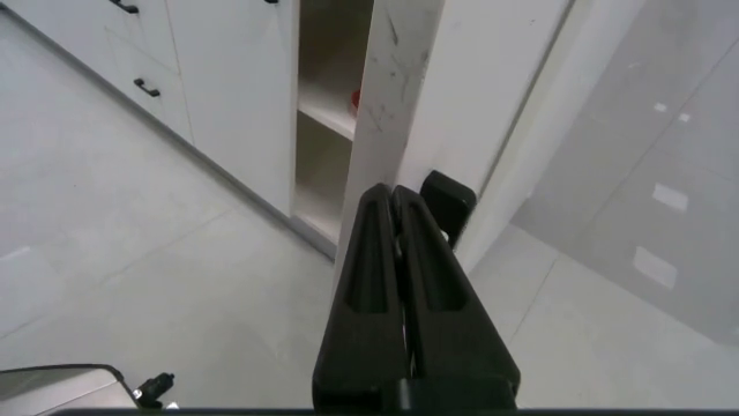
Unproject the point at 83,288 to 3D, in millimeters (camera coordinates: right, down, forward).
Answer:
(-640, 178, 837)

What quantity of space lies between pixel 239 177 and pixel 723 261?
1280 mm

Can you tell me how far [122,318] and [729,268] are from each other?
144.5 centimetres

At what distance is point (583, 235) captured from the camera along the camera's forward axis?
3.625 ft

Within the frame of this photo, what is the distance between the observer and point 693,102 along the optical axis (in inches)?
32.32

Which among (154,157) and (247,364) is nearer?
(247,364)

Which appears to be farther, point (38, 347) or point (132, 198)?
point (132, 198)

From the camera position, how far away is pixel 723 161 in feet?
2.763

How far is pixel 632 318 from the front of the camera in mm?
924

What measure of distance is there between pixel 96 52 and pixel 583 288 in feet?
5.605

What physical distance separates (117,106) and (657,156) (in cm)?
166.4

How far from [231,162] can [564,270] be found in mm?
955

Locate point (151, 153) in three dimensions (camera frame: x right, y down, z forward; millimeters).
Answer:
(-675, -175, 1165)

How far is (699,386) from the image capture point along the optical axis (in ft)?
2.702

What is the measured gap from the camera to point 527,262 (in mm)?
1016

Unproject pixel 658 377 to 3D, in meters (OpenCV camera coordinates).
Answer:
(0.646, 0.373, 0.826)

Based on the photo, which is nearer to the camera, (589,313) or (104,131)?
(589,313)

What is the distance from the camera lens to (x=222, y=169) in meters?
1.124

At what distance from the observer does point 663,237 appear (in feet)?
3.248

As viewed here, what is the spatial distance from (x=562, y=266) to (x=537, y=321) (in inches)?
8.31

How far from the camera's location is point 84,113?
4.172 ft
